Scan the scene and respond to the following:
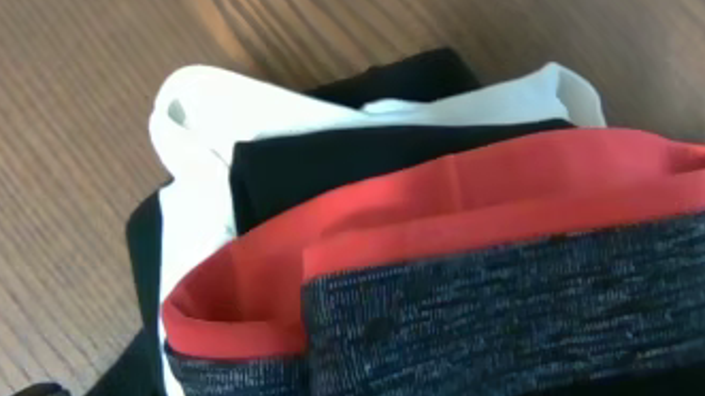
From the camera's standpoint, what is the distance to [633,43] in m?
0.318

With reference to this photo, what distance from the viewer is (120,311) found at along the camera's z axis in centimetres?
25.2

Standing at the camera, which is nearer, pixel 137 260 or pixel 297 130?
pixel 297 130

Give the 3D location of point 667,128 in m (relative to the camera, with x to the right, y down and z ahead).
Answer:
(0.147, -0.032, 0.311)

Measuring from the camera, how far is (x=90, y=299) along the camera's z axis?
0.252m

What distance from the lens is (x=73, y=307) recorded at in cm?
25.0

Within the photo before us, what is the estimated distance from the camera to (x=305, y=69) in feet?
0.931

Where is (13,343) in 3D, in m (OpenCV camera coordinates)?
(-0.114, 0.049, 0.245)

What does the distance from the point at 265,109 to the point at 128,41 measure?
0.356 feet

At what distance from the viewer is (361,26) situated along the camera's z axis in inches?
11.54

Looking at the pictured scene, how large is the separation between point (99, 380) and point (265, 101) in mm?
116

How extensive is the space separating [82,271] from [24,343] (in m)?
0.030

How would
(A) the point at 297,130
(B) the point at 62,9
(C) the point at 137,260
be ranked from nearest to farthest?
(A) the point at 297,130, (C) the point at 137,260, (B) the point at 62,9

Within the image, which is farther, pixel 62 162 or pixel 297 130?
pixel 62 162

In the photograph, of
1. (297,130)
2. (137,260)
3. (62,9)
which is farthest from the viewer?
(62,9)

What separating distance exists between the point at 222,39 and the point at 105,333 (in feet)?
0.394

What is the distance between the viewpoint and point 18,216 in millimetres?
254

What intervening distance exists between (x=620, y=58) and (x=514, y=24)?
5.5 cm

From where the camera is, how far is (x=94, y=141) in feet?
0.865

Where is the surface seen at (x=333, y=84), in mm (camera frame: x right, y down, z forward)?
(-7, -44, 265)

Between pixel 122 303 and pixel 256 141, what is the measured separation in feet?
0.333

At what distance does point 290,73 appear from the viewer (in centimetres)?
28.2
